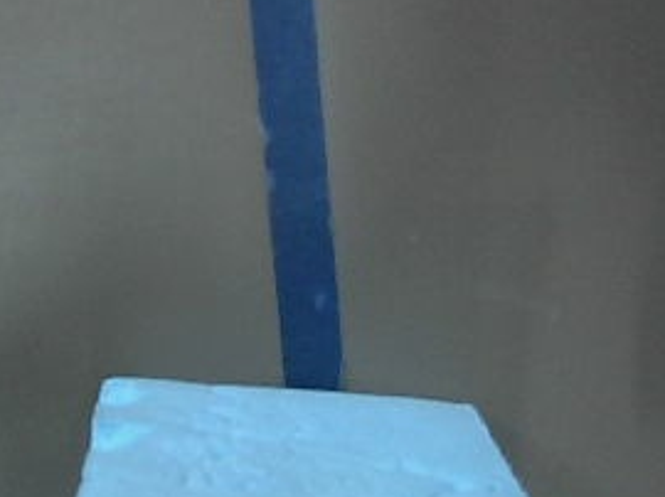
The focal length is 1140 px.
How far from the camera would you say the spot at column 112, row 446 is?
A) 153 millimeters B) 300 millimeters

A

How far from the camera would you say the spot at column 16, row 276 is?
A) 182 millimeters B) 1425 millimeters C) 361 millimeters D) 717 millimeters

A

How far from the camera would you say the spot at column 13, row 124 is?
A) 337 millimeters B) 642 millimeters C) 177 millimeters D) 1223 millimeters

C

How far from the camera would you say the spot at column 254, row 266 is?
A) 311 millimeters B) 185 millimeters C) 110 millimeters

B

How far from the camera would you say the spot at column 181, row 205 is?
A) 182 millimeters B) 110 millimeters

A

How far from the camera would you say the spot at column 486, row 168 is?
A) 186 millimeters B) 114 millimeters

A

